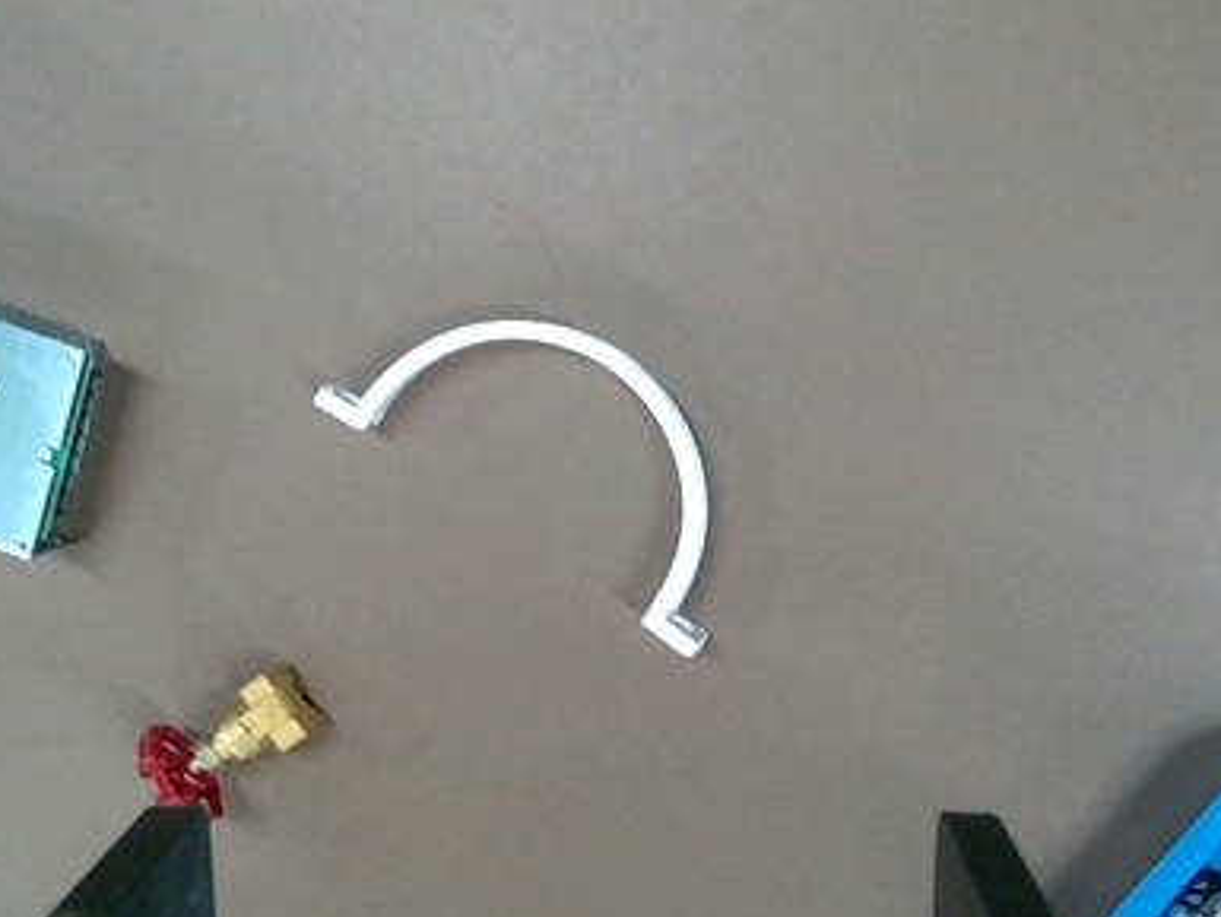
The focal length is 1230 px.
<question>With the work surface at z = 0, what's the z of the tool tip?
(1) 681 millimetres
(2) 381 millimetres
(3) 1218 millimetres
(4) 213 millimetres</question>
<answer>(2) 381 millimetres</answer>
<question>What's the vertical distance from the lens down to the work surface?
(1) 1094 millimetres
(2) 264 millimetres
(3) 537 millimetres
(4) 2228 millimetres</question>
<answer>(3) 537 millimetres</answer>
